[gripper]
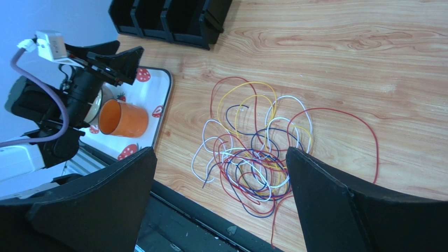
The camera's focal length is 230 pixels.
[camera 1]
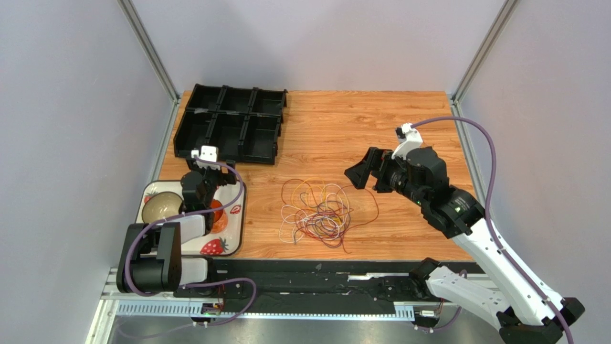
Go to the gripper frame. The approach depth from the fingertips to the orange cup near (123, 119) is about 0.255 meters.
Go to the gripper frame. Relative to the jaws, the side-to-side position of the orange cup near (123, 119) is 0.224 meters left.
